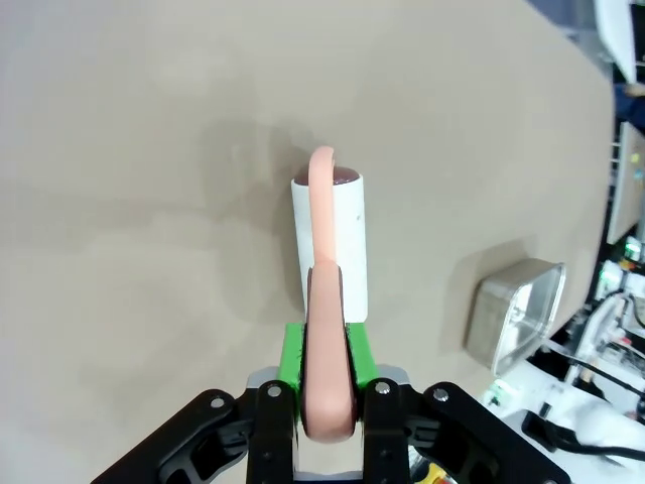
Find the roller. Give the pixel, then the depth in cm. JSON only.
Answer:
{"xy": [331, 236], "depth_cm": 18.2}

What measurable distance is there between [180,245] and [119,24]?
136mm

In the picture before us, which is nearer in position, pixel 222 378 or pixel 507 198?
pixel 222 378

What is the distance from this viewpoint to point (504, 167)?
38.7cm

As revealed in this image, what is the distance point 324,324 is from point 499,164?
1.104ft

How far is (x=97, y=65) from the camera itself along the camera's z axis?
0.152m

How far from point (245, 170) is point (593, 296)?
1942 mm

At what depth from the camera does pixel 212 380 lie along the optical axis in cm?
24.8

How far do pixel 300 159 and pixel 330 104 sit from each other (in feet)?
0.146

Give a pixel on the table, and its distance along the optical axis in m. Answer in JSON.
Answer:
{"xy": [130, 202], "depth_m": 0.186}

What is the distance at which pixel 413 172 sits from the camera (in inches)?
11.91

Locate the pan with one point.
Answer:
(514, 314)

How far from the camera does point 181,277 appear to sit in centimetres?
21.6

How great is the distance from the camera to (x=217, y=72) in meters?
0.192

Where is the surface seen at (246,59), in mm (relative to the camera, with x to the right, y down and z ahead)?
(-45, -113, 199)

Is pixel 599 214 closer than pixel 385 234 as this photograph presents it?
No

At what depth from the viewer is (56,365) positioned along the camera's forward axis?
0.180 meters

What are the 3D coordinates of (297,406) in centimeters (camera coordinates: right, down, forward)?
(-0.8, 5.1, 10.9)

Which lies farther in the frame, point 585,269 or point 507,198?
point 585,269

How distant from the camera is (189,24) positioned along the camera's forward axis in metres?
0.173
